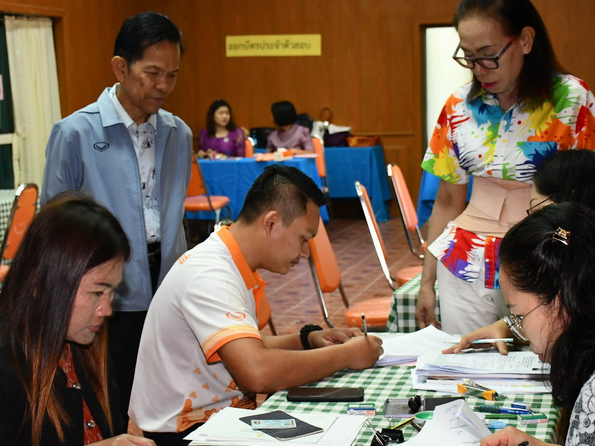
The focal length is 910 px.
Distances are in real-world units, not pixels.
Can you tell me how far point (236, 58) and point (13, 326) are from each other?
31.5 ft

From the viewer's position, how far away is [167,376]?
2.14 meters

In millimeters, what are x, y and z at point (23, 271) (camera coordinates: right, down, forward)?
(-447, 79, 1499)

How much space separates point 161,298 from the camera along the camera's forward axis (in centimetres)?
213

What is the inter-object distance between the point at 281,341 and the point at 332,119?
8.39m

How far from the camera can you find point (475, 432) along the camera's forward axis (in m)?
1.63

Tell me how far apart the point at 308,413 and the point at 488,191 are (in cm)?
102

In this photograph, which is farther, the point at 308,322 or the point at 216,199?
the point at 216,199

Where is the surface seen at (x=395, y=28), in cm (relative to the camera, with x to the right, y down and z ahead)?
(110, -218, 1028)

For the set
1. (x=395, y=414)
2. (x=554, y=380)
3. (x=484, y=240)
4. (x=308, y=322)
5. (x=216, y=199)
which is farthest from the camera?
(x=216, y=199)

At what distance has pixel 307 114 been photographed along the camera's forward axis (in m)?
10.4

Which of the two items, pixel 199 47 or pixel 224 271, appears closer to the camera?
pixel 224 271

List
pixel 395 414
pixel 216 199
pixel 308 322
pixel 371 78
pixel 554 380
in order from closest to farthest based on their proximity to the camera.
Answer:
pixel 554 380, pixel 395 414, pixel 308 322, pixel 216 199, pixel 371 78

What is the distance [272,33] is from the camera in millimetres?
10705

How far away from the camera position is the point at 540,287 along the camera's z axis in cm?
133

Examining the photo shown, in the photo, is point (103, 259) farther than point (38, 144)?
No

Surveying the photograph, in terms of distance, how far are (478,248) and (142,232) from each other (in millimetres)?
1070

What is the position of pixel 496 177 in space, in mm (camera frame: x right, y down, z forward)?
(553, -127, 2522)

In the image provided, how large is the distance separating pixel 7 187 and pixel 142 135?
5978 millimetres

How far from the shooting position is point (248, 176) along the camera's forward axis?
329 inches

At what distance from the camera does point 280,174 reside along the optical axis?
2250 millimetres

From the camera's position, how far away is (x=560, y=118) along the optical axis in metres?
2.46

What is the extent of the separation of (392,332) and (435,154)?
30.7 inches
